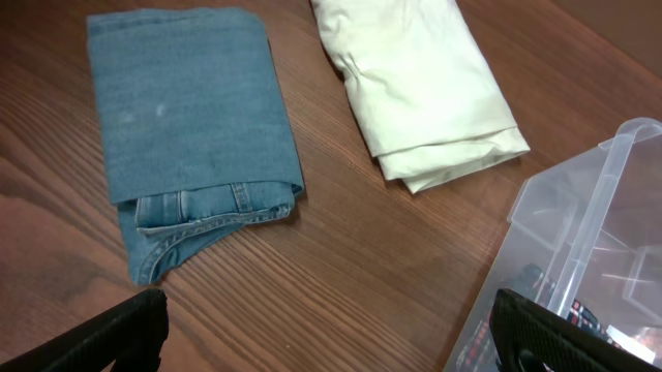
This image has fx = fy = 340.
jaw tip to the jeans at (201, 158) distance ... 251 millimeters
forward reach from the fingertips to the cream garment at (430, 109) ... 291 millimeters
fingertip-to-cream garment at (430, 109) lateral offset ... right by 107 millimeters
